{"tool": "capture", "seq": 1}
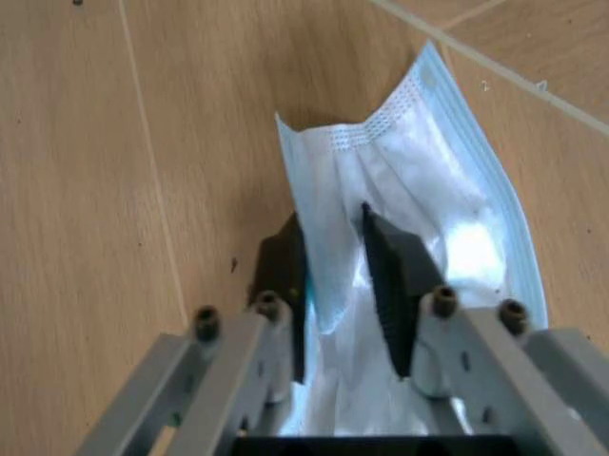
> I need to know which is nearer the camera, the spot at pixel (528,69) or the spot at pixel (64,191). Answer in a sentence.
The spot at pixel (528,69) is in front.
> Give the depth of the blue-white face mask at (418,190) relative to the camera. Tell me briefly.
About 12.9 cm.
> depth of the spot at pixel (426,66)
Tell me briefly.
Maybe 13.0 cm.
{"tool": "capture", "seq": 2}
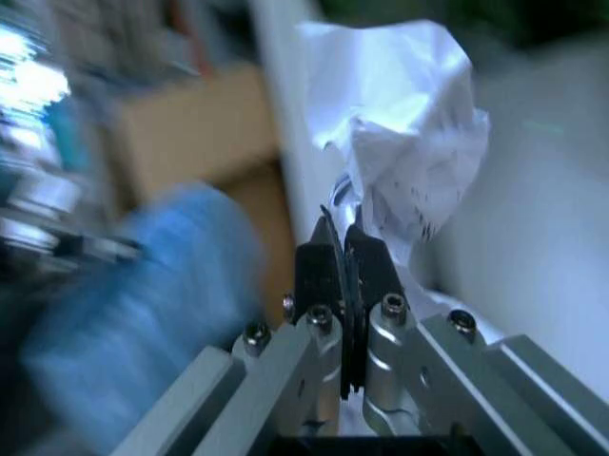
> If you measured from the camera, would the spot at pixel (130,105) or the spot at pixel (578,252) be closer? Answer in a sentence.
That would be the spot at pixel (578,252).
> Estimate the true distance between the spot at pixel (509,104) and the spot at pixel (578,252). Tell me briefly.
Looks like 12.9 cm.
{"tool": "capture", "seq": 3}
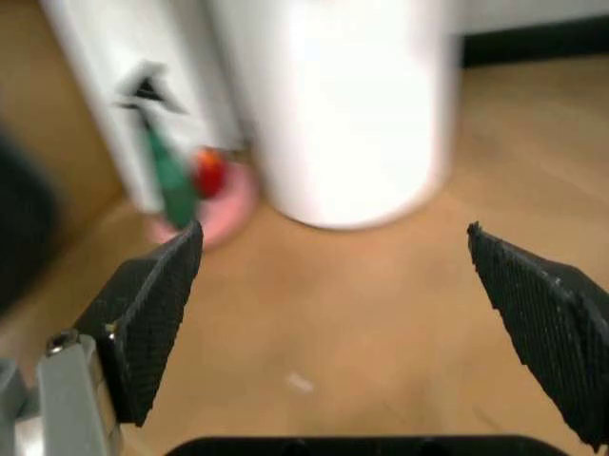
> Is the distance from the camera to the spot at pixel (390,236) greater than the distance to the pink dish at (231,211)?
no
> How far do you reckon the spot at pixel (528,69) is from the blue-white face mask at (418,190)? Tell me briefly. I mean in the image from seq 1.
6.2 cm
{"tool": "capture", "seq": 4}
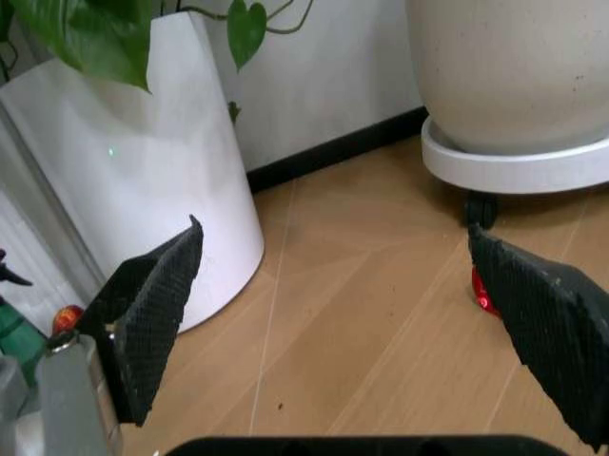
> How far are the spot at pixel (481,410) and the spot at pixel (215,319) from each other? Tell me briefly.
~46.3 cm
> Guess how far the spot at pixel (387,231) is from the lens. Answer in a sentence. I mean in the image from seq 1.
I'd estimate 10.9 cm.
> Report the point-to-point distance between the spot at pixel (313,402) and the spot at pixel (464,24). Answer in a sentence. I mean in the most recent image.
They're about 45.9 cm apart.
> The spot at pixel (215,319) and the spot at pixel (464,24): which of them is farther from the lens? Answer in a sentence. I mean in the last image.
The farther one is the spot at pixel (215,319).
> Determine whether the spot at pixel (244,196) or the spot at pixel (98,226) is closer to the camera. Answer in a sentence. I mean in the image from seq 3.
The spot at pixel (244,196) is in front.
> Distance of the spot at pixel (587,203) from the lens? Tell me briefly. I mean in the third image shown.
Maybe 39.2 cm.
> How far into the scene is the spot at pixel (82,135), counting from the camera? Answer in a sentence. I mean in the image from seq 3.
It's about 71.7 cm away.
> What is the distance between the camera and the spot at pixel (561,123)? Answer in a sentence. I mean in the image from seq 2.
That's 28.5 cm.
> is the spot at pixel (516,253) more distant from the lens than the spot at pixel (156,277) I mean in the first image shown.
no
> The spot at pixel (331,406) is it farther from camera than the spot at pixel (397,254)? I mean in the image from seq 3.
no
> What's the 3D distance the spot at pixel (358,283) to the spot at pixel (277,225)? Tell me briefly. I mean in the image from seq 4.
approx 31.6 cm
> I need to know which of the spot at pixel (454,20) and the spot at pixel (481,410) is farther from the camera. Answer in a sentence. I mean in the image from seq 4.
The spot at pixel (454,20) sits farther back.
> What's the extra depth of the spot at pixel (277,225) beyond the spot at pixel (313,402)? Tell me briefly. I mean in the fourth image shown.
by 39.1 cm
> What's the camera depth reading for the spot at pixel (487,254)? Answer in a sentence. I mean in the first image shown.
The depth is 12.4 cm.
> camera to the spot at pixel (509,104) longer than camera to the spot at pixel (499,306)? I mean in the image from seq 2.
no
